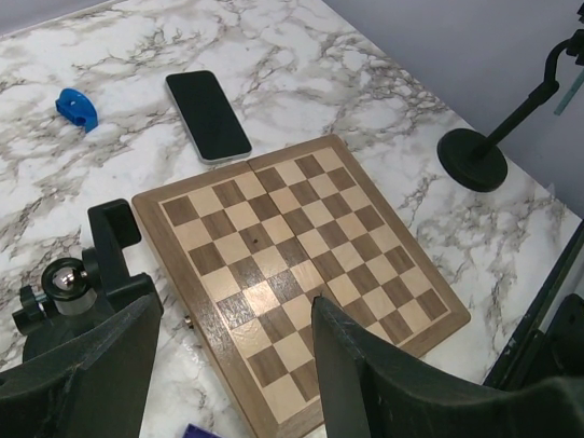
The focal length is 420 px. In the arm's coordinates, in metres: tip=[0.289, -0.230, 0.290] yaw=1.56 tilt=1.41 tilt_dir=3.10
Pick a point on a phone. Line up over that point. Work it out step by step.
Phone: at (212, 125)
Spot straight below the gripper: (175, 424)
Error right in the picture ≈ 0.012 m
Error up in the picture ≈ 0.355 m
Picture right, in the arm's axes = (cos(yaw), sin(yaw)) = (cos(1.56), sin(1.56)) = (0.011, 1.000)
Picture up, in the arm's axes = (-sin(yaw), cos(yaw)) = (-1.000, 0.011)
Move = error right × picture right + error up × picture up = 0.012 × (0.011, 1.000) + 0.355 × (-1.000, 0.011) = (-0.355, 0.016) m
Goal = tip + move = (0.289, -0.230) + (-0.355, 0.016) = (-0.066, -0.214) m
Distance to move = √((-0.355)² + 0.016²) = 0.355 m
Already lined up (within 0.02 m)? 0.355 ≥ 0.02, so no
